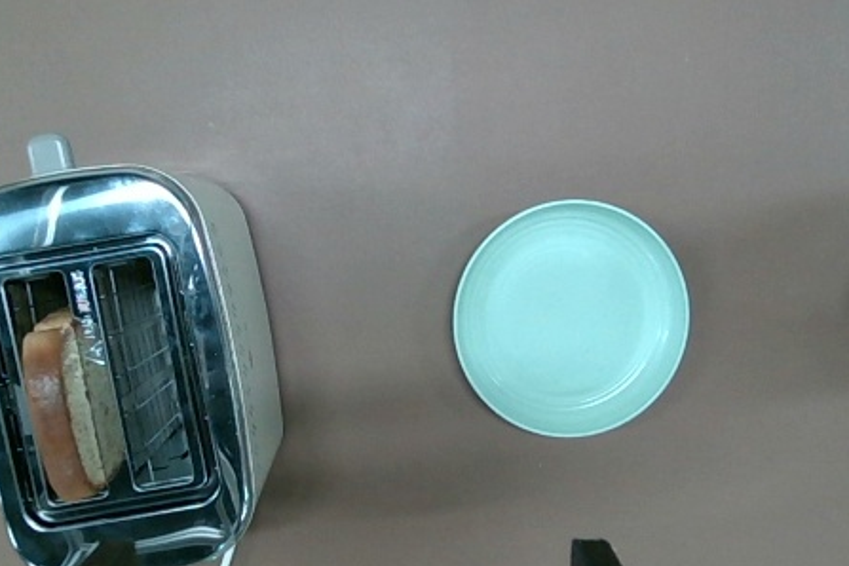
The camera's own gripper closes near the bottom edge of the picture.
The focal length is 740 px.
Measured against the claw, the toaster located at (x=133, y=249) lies left.
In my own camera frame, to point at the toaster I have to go up.
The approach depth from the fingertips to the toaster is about 26.9 centimetres.
